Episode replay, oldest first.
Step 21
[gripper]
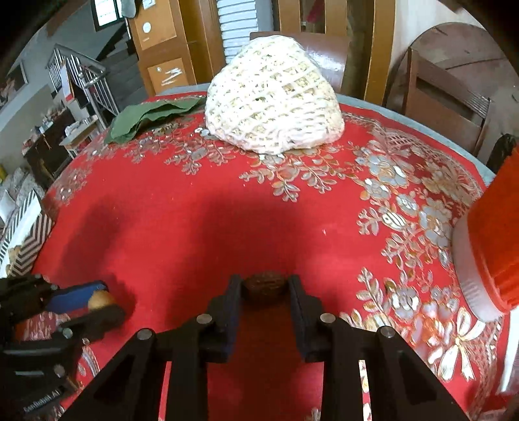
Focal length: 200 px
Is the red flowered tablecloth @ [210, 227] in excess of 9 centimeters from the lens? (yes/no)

yes

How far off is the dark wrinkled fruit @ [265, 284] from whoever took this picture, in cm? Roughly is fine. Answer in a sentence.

From where the picture was taken, the dark wrinkled fruit @ [265, 284] is about 11 centimeters away.

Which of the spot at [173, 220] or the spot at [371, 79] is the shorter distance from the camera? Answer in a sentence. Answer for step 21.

Between the spot at [173, 220] and the spot at [371, 79], the one closer to the camera is the spot at [173, 220].

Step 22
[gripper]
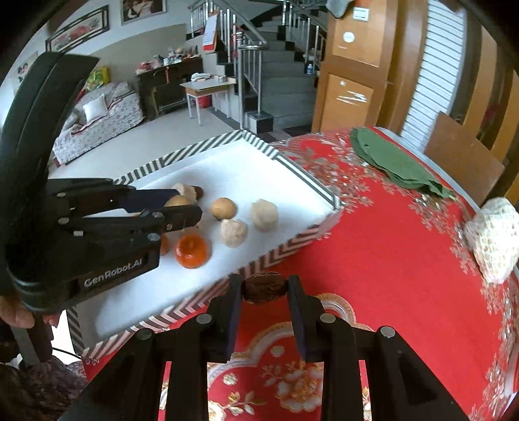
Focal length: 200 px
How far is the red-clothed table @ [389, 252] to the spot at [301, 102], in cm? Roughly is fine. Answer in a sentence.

The segment joining the red-clothed table @ [389, 252] and the spot at [301, 102] has a length of 254 centimeters.

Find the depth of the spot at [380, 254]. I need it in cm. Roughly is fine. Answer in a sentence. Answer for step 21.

The spot at [380, 254] sits 13 centimeters from the camera.

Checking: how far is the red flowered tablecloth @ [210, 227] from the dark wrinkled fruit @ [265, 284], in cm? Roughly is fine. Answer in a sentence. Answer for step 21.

A string stretched from the red flowered tablecloth @ [210, 227] to the dark wrinkled fruit @ [265, 284] would measure 7 centimeters.

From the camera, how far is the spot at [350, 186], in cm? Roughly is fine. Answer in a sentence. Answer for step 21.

From the lens, the spot at [350, 186] is about 17 centimeters away.

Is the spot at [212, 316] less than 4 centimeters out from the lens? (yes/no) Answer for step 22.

no

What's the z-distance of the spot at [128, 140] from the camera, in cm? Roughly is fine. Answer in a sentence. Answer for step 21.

The picture puts the spot at [128, 140] at a depth of 27 centimeters.

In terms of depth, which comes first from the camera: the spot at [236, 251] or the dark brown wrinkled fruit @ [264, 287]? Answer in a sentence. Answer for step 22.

Comparing how far the spot at [236, 251] and the dark brown wrinkled fruit @ [264, 287] are from the camera, the nearer is the dark brown wrinkled fruit @ [264, 287].

